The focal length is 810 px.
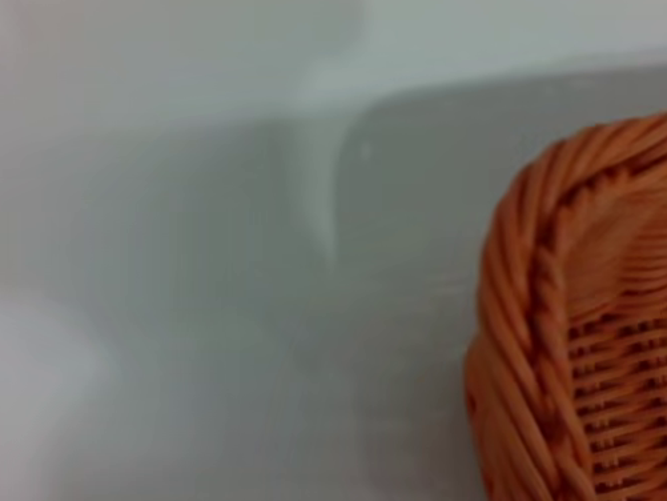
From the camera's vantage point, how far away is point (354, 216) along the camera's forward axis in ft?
1.021

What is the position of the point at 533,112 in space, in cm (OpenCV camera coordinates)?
(7.8, -5.4, 32.0)

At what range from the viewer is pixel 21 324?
302 millimetres

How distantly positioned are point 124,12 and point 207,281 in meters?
0.111

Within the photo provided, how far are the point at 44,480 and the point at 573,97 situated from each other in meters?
0.245

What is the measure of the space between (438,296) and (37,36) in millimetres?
186

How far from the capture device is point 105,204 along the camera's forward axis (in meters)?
0.314

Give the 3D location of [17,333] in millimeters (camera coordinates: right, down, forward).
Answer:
(-117, 31, 301)

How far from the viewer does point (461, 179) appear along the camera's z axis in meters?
0.312

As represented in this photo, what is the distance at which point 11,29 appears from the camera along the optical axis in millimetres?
323

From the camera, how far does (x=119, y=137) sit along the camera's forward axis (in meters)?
0.319

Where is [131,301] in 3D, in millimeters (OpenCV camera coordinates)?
(-77, 20, 308)

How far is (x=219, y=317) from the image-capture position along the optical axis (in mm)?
310

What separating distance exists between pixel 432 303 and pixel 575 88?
0.104m

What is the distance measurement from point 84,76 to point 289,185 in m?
0.091

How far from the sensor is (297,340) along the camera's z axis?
0.311m

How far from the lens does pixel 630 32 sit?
1.101 feet

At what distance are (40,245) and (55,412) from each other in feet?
0.206
